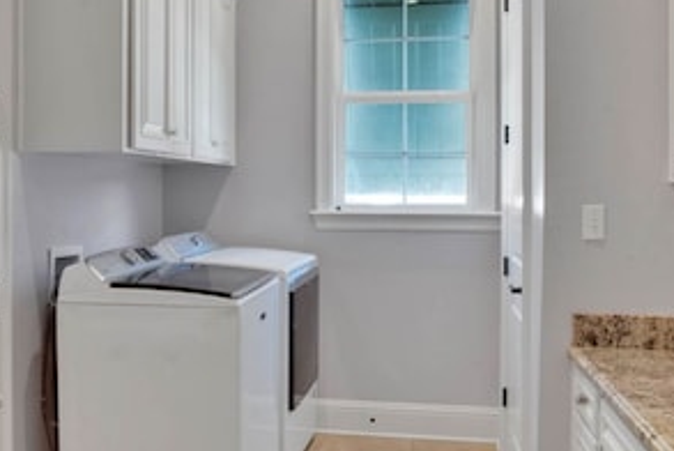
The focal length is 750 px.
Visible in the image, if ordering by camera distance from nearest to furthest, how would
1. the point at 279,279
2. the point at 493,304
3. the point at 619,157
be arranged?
the point at 619,157, the point at 279,279, the point at 493,304

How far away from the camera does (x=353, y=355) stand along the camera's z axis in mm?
3959

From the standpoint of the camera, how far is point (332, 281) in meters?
3.97

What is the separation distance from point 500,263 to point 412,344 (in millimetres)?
607

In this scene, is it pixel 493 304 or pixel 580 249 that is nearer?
pixel 580 249

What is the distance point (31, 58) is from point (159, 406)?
1299mm

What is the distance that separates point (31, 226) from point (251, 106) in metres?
1.62

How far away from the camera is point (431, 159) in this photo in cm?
399

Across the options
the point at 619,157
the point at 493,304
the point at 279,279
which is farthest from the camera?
the point at 493,304

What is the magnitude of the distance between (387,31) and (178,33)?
52.9 inches

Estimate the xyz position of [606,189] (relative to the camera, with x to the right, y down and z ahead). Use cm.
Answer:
(84, -11, 245)

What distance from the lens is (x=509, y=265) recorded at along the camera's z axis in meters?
3.34

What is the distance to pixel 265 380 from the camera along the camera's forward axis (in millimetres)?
2884

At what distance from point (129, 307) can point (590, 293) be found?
1.53 m

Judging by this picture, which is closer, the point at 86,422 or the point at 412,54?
the point at 86,422

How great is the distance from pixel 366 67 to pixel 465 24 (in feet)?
1.81

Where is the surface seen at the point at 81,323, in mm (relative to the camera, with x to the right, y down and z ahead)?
(-907, 345, 2617)

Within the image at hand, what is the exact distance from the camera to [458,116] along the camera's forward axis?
13.0ft

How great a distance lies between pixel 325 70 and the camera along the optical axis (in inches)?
155

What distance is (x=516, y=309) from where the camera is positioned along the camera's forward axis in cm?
314

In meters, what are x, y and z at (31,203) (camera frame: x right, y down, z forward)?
(-1.11, -0.08, 2.65)

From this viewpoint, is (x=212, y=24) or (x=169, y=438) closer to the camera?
(x=169, y=438)

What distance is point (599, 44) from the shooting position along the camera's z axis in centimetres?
245
